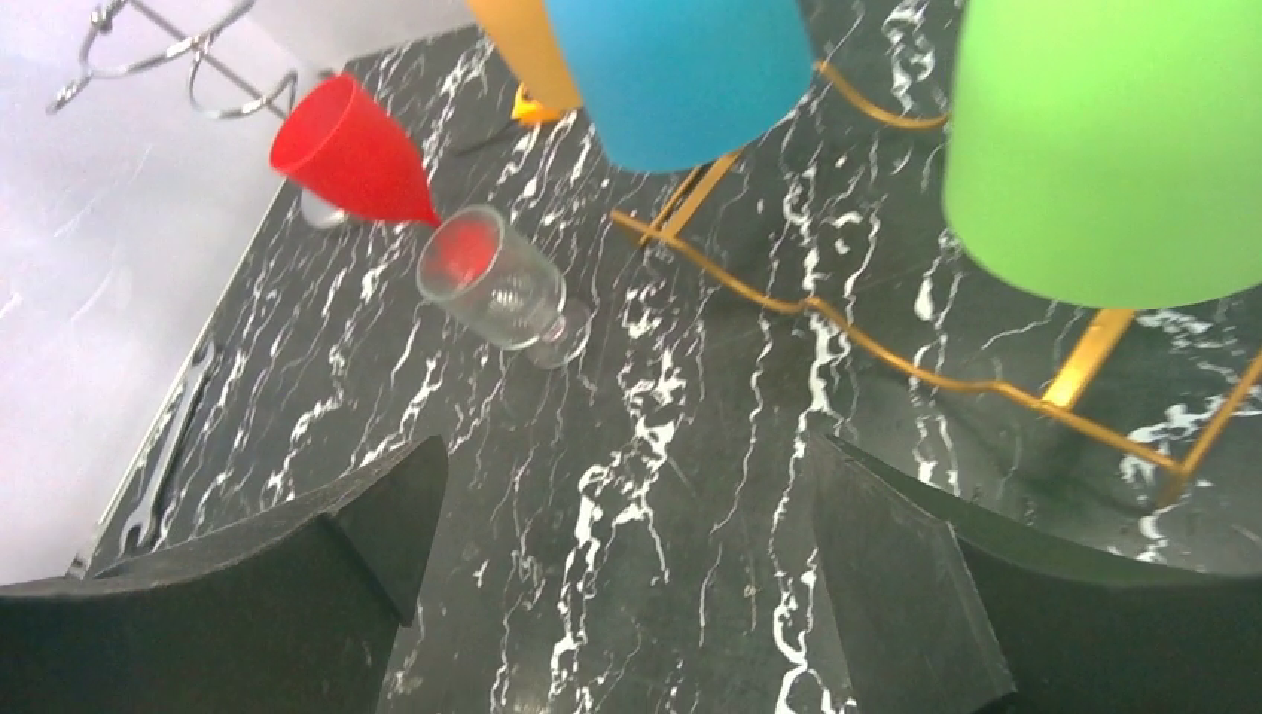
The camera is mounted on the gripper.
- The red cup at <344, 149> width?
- 72 mm
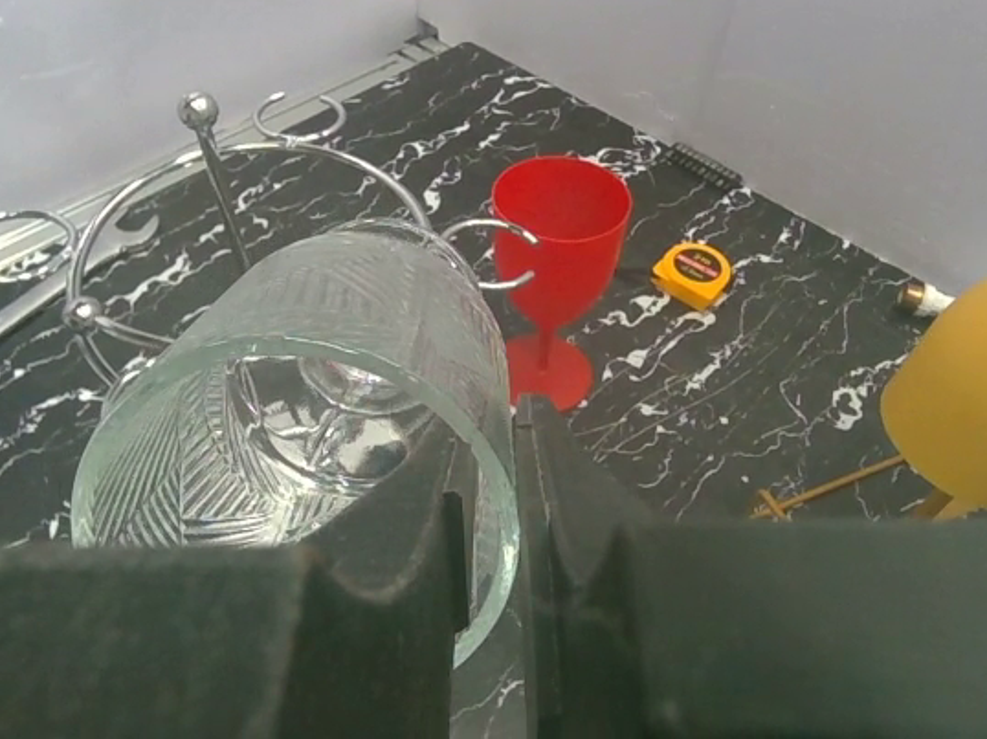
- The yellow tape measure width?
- 55 mm
